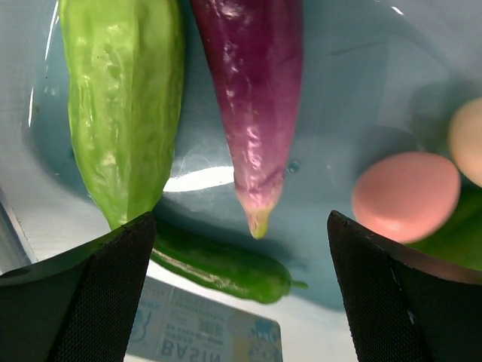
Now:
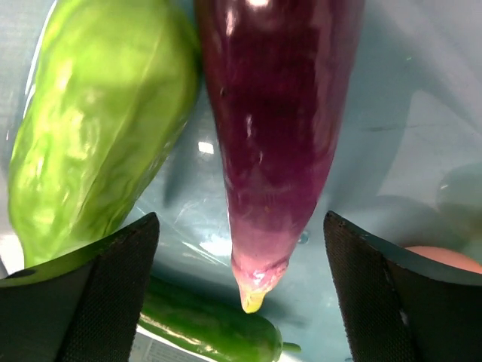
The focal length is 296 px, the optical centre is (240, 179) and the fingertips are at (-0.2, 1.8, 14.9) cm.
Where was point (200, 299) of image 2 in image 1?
[218, 243]
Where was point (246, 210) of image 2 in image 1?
[239, 119]
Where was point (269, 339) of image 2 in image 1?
[280, 274]
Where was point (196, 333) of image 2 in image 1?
[214, 270]
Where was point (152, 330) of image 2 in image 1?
[172, 270]
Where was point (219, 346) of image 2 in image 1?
[236, 280]
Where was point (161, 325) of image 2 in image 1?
[181, 263]
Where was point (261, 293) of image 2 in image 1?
[265, 211]
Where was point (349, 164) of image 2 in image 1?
[322, 94]
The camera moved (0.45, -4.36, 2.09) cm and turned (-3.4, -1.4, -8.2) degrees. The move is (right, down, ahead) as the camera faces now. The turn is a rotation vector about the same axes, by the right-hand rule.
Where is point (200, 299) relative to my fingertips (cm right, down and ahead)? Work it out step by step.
Match in image 1: (218, 243)
Lens distortion: small
Without the rotation = (218, 243) rotated by (3.4, 1.4, 8.2) degrees = (218, 222)
Shift in y = 222 - 299 = -77 px
Pixels from centre = 222 - 179 = 43 px
Depth = (focal length · move down - pixels from centre · move ahead) / shift = (296 · (-4.36) - 43 · 2.09) / (-77) = (-1290.56 - 89.87) / (-77) = -1380.43 / (-77) = 17.9 cm
Right of the camera = (x - centre x) · depth / focal length = (200 - 240) · 17.9 / 296 = -2.4 cm
Down from the camera = (y - centre y) · depth / focal length = (299 - 179) · 17.9 / 296 = 7.3 cm
Offset = (right, down, depth) - fingertips = (-2.4, 7.3, 17.9) - (-0.2, 1.8, 14.9) = (-2.2, 5.5, 3.0) cm
If I closed now, would that point be between the fingertips? no
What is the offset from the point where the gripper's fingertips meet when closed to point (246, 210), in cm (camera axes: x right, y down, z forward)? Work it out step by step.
Match in image 1: (239, 119)
Lens distortion: small
Without the rotation = (239, 119) rotated by (3.4, 1.4, 8.2) degrees = (256, 101)
Shift in y = 101 - 210 = -109 px
Pixels from centre = 101 - 179 = -78 px
Depth = (focal length · move down - pixels from centre · move ahead) / shift = (296 · (-4.36) - (-78) · 2.09) / (-109) = (-1290.56 - (-163.02)) / (-109) = -1127.54 / (-109) = 10.3 cm
Right of the camera = (x - centre x) · depth / focal length = (246 - 240) · 10.3 / 296 = 0.2 cm
Down from the camera = (y - centre y) · depth / focal length = (210 - 179) · 10.3 / 296 = 1.1 cm
Offset = (right, down, depth) - fingertips = (0.2, 1.1, 10.3) - (-0.2, 1.8, 14.9) = (0.4, -0.7, -4.6) cm
If I closed now, would that point be between the fingertips? no
